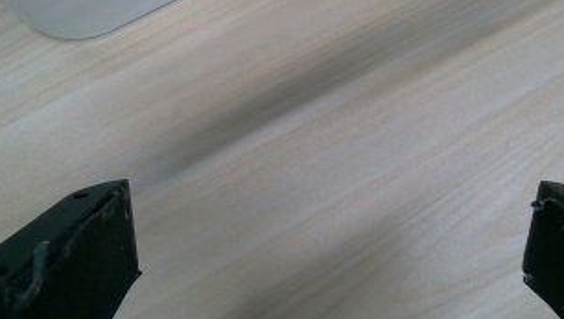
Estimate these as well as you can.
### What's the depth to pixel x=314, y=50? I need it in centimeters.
About 15.2 centimeters.

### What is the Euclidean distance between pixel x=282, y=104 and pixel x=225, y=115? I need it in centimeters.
~2.1 centimeters

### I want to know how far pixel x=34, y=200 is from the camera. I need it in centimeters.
Maybe 14.2 centimeters.

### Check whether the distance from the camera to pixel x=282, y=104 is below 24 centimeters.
Yes.

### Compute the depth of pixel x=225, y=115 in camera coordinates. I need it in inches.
The depth is 5.8 inches.

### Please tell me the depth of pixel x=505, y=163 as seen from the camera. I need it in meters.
Maybe 0.143 meters.

